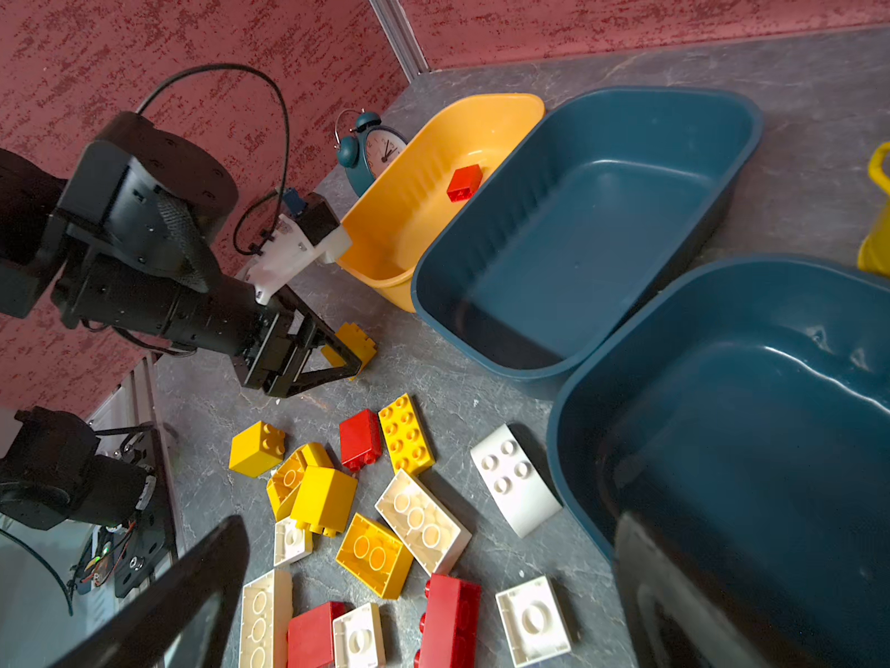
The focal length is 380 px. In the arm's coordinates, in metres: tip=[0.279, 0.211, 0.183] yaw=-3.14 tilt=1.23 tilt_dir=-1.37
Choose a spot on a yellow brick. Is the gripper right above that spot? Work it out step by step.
Yellow brick: pixel (374, 555)
Going straight down, the gripper lands at: (563, 607)
Gap right in the image ≈ -0.117 m
Gap up in the image ≈ 0.033 m
Image right, in the arm's axes = (cos(yaw), sin(yaw)) = (cos(-3.14), sin(-3.14)) = (-1.000, -0.002)
Image up, in the arm's axes = (-sin(yaw), cos(yaw)) = (0.002, -1.000)
Move = gap right × image right + gap up × image up = -0.117 × (-1.000, -0.002) + 0.033 × (0.002, -1.000) = (0.117, -0.033) m
Goal = tip + move = (0.279, 0.211) + (0.117, -0.033) = (0.396, 0.178) m
Distance to move = √(0.117² + (-0.033)²) = 0.122 m
Lined up (within 0.02 m)? 0.122 ≥ 0.02, so no
